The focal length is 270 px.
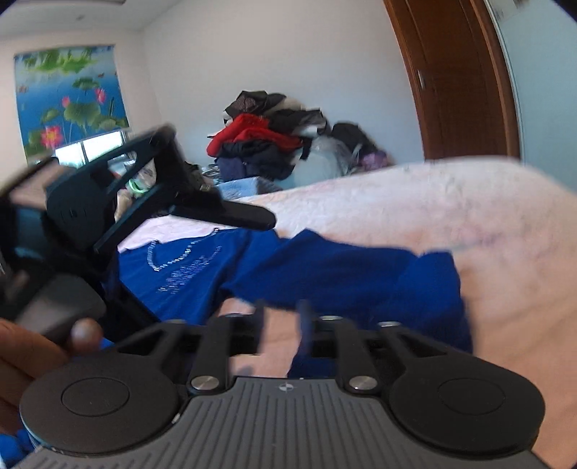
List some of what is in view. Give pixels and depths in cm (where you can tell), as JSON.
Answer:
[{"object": "brown wooden door", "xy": [458, 79], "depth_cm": 153.9}, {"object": "sleeve", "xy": [361, 281]}]

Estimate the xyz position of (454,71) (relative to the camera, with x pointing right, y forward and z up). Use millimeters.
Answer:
(1359, 1520, 1358)

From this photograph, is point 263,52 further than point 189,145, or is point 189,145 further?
point 189,145

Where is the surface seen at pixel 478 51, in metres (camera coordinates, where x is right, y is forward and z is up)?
(1.581, 1.345, 1.556)

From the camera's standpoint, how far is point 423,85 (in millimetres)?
1670

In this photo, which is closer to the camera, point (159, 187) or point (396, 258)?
point (159, 187)

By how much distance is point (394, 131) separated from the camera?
194.6 centimetres

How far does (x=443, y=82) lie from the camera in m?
1.599

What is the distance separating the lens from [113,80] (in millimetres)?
2055

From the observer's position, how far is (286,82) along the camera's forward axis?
80.82 inches

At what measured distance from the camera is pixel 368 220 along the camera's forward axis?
0.339 m

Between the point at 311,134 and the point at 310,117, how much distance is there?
0.206 m

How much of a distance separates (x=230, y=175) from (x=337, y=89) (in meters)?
1.157

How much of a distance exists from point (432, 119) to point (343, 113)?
0.748 m

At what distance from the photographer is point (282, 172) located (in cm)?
178.2

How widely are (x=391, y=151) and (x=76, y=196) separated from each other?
7.455 feet

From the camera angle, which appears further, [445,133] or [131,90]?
[131,90]

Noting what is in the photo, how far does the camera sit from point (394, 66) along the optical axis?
1.703 meters
